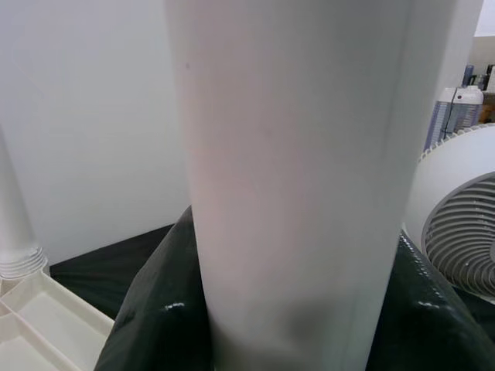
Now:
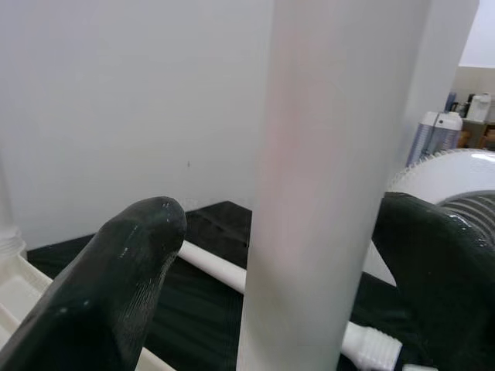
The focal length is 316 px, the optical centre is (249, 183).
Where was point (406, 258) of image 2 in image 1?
on the gripper
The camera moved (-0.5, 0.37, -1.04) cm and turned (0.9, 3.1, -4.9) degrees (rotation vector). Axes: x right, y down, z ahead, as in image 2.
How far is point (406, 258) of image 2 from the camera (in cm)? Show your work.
Same point in image 1: it moves with the camera, so can't triangulate
Depth by eye ≈ 8.0 cm
